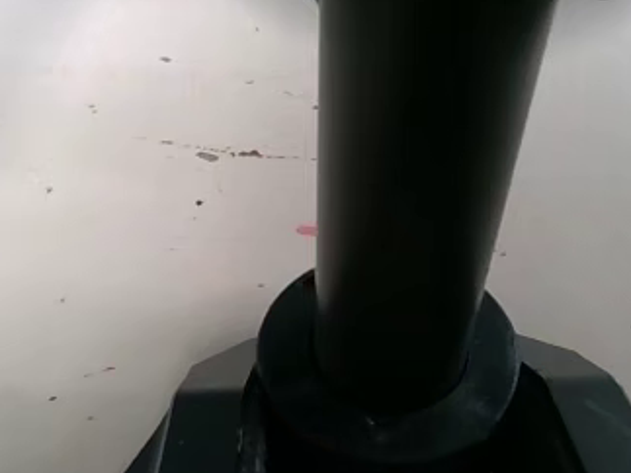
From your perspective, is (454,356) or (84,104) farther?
(84,104)

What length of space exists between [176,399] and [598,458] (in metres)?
0.04

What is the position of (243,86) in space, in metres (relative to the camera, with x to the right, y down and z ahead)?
(-0.015, -0.031, 0.166)

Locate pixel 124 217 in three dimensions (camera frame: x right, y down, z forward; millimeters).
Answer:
(-33, -3, 133)

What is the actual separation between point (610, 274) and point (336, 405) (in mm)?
69

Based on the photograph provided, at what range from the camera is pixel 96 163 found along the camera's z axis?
145 mm

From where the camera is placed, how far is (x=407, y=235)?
62mm

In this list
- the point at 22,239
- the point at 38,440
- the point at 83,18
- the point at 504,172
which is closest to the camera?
the point at 504,172

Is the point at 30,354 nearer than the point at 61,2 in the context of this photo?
Yes

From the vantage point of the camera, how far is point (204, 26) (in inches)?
7.31

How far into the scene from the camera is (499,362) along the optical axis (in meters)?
0.08

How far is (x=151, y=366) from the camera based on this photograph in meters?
0.11

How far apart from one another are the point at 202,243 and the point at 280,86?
5.1 centimetres

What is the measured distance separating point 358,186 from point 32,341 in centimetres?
7.0

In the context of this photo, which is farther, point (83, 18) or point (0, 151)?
point (83, 18)

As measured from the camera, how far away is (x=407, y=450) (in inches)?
2.81

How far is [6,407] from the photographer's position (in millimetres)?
103

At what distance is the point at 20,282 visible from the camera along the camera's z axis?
0.397ft

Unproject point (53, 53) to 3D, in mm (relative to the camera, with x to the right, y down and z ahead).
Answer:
(-59, -41, 175)

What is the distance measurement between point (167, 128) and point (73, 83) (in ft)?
0.09

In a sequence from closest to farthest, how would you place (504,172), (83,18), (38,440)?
(504,172) → (38,440) → (83,18)

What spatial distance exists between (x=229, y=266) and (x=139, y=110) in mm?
51

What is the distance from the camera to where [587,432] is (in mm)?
68
